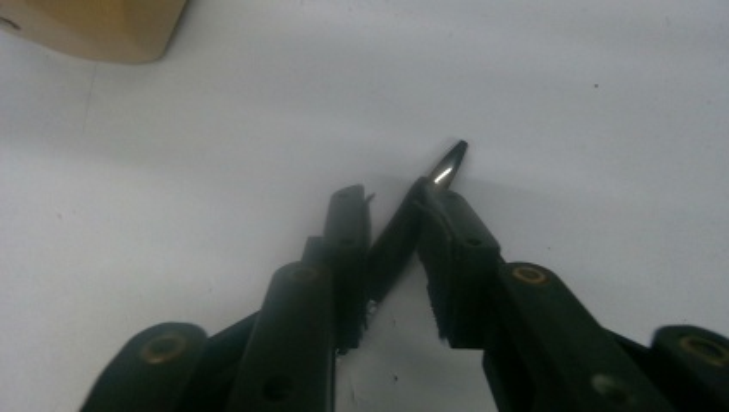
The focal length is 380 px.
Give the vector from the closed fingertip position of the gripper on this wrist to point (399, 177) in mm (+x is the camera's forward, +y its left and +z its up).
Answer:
(7, -3, 16)

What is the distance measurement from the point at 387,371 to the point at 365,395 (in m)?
0.010

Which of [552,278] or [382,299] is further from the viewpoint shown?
[382,299]

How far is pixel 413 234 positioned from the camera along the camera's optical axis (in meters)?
0.098

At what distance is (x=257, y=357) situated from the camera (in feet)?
0.174

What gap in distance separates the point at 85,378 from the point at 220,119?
9.5 cm

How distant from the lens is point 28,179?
0.407 feet

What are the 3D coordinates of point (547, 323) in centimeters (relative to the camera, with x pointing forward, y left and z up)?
(5.9, -2.9, -1.9)

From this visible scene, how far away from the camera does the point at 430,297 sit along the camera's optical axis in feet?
0.284

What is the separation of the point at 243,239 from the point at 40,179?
7.2 cm

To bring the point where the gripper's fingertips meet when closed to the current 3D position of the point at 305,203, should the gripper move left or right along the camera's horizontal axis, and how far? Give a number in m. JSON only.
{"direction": "left", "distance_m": 0.027}

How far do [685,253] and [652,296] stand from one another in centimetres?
1.7

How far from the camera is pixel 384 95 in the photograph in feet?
0.396

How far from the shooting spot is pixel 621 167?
0.384 feet

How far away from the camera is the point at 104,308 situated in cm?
12.1

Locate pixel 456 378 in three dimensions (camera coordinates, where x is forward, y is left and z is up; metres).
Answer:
(0.115, -0.029, -0.054)

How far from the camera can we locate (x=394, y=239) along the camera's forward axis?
9.9cm

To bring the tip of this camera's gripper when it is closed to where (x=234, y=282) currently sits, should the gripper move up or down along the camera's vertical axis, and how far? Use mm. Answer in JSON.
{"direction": "down", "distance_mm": 18}

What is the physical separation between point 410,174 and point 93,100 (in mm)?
108

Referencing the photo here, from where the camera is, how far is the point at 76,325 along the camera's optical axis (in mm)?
121

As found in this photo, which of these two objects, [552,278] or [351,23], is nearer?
[552,278]

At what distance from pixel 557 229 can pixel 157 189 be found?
12.9 centimetres

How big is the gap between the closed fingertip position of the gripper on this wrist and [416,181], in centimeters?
1.8

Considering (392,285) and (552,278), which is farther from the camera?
(392,285)

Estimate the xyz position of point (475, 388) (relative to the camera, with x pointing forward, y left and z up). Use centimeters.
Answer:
(11.5, -3.5, -5.7)
